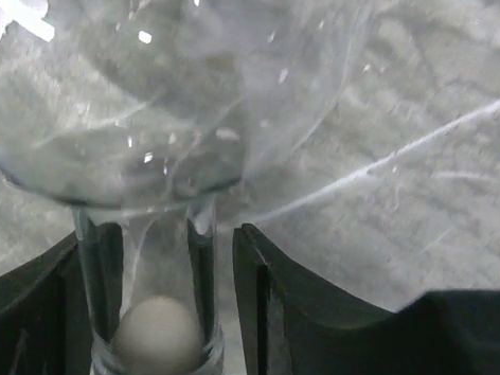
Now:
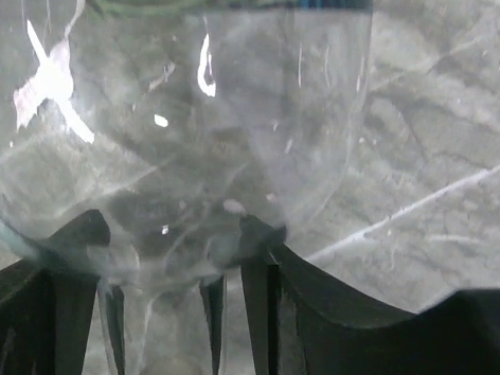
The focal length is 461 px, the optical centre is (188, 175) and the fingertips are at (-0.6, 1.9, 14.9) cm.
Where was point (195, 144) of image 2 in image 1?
[184, 70]
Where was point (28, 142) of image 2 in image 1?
[0, 70]
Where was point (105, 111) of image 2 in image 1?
[85, 33]
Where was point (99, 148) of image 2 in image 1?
[79, 78]
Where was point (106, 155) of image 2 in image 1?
[88, 85]
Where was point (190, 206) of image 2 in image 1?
[180, 137]
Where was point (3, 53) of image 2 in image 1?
out of view
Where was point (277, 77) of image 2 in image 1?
out of view
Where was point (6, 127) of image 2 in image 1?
out of view
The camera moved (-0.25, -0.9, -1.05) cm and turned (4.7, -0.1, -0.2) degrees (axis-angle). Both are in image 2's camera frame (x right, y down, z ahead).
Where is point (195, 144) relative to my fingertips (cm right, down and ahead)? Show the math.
Match in image 1: (184, 70)
Lens distortion: small
Without the rotation = (184, 70) rotated by (-4.7, 0.1, 0.2) degrees = (185, 109)
Parallax in y = 109 - 144 = -35 px
Pixels from centre = 109 - 175 = -66 px
Depth = (focal length * move down - pixels from centre * move ahead) / parallax = (461 * (-0.9) - (-66) * (-1.05)) / (-35) = (-414.9 - 69.3) / (-35) = -484.2 / (-35) = 13.8 cm
Right of the camera = (x - centre x) * depth / focal length = (195 - 188) * 13.8 / 461 = 0.2 cm
Down from the camera = (y - centre y) * depth / focal length = (144 - 175) * 13.8 / 461 = -0.9 cm
From the fingertips = (right, down, depth) - fingertips = (0.2, -0.9, 13.8) - (-0.6, 1.9, 14.9) = (0.8, -2.8, -1.1) cm
If I closed now, would that point be between the fingertips? no
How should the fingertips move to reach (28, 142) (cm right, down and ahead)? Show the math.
Match in image 1: (0, 70)
Lens distortion: small
Without the rotation = (0, 70) rotated by (-4.7, 0.1, 0.2) degrees = (4, 109)
Parallax in y = 109 - 142 = -33 px
Pixels from centre = 109 - 175 = -66 px
Depth = (focal length * move down - pixels from centre * move ahead) / parallax = (461 * (-0.9) - (-66) * (-1.05)) / (-33) = (-414.9 - 69.3) / (-33) = -484.2 / (-33) = 14.7 cm
Right of the camera = (x - centre x) * depth / focal length = (28 - 188) * 14.7 / 461 = -5.1 cm
Down from the camera = (y - centre y) * depth / focal length = (142 - 175) * 14.7 / 461 = -1.1 cm
From the fingertips = (right, down, depth) - fingertips = (-5.1, -1.1, 14.7) - (-0.6, 1.9, 14.9) = (-4.5, -3.0, -0.2) cm
If I closed now, would that point be between the fingertips? no
